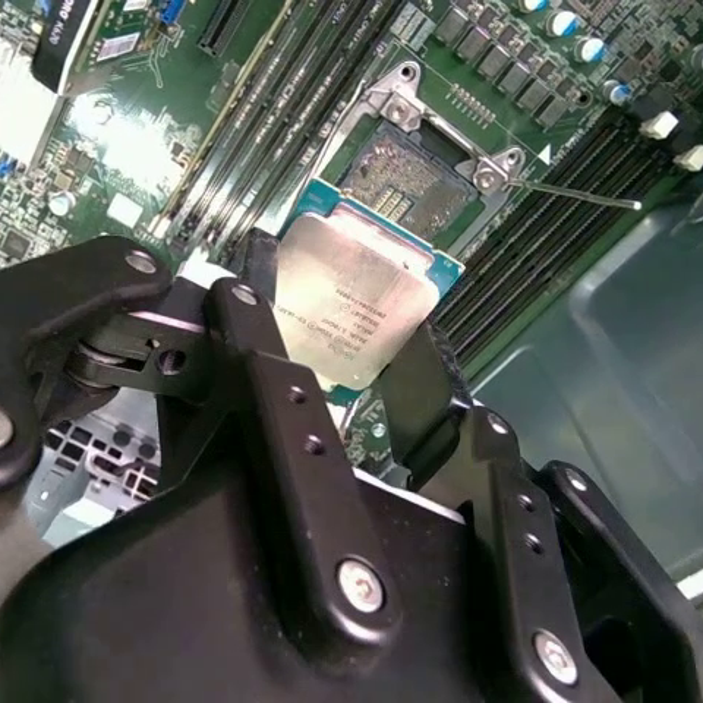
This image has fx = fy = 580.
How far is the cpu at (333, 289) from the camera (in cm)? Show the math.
Physical span ≈ 4.2 cm
Opposite edges: (276, 254), (410, 336)
Span in the image = sqrt((410 - 276)^2 + (336 - 254)^2) = 157 px
Distance = focal length * physical span / span in the image = 580 * 4.2 / 157 = 15.5 cm
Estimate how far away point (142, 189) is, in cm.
25.5
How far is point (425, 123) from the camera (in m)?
0.232
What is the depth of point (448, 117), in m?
0.231
